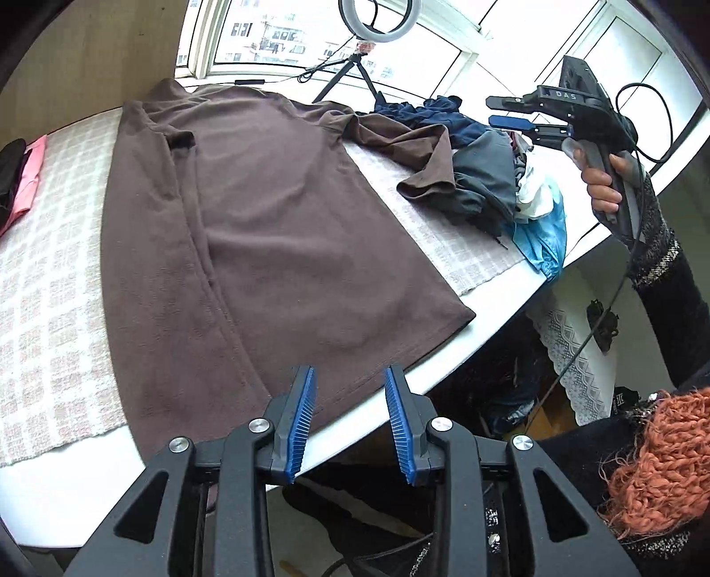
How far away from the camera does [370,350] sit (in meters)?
0.224

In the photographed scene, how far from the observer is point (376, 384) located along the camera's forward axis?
0.213 meters

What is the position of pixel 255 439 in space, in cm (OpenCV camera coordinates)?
(-2.8, 4.1, 7.0)

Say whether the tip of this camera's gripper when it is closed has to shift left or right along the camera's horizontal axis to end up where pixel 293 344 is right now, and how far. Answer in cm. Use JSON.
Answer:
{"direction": "left", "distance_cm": 4.4}

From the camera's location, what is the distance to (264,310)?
8.14 inches

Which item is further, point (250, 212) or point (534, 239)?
point (534, 239)

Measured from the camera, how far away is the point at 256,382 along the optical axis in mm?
181

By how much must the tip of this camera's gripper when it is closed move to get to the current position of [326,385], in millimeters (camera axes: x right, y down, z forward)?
(-19, 29, 69)

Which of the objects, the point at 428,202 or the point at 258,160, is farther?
the point at 428,202

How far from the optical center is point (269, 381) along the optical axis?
0.186 metres

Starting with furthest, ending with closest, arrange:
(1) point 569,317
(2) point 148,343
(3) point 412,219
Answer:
(1) point 569,317, (3) point 412,219, (2) point 148,343

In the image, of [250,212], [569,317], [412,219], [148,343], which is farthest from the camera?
[569,317]

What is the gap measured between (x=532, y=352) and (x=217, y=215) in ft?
3.445

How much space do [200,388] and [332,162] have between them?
294 mm

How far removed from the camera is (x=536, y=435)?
86.4cm

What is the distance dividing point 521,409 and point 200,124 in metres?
1.110

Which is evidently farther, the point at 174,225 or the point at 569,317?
the point at 569,317

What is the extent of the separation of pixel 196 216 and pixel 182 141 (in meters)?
0.145

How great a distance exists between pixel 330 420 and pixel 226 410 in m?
0.077

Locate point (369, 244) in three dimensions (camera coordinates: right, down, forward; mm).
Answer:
(18, -57, 274)

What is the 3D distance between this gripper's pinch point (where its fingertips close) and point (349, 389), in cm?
8.0

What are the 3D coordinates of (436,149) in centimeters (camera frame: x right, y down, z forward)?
(12.1, -21.6, 33.7)

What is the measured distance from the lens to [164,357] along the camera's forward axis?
15.9cm

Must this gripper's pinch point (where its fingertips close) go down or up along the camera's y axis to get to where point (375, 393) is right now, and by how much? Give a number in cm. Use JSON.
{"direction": "down", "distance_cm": 3.9}

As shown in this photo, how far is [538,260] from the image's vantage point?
45.7cm

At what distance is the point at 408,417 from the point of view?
0.083 meters

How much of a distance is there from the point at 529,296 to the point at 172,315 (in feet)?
1.683
